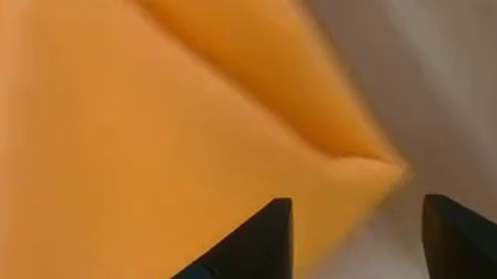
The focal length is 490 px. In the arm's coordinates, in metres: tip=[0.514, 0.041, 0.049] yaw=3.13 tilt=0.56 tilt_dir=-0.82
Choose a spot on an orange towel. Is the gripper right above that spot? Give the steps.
Orange towel: at (156, 110)
Where the gripper would land: (403, 200)
Error right in the picture ≈ -0.078 m
Error up in the picture ≈ 0.029 m
Picture right, in the arm's axes = (cos(yaw), sin(yaw)) = (cos(3.13), sin(3.13)) = (-1.000, 0.012)
Picture up, in the arm's axes = (-sin(yaw), cos(yaw)) = (-0.012, -1.000)
Move = error right · picture right + error up · picture up = -0.078 · (-1.000, 0.012) + 0.029 · (-0.012, -1.000) = (0.078, -0.030) m
Target = tip + move = (0.514, 0.041) + (0.078, -0.030) = (0.592, 0.011) m
Distance to move = √(0.078² + (-0.030)²) = 0.084 m
Lined up (within 0.02 m)? 0.084 ≥ 0.02, so no
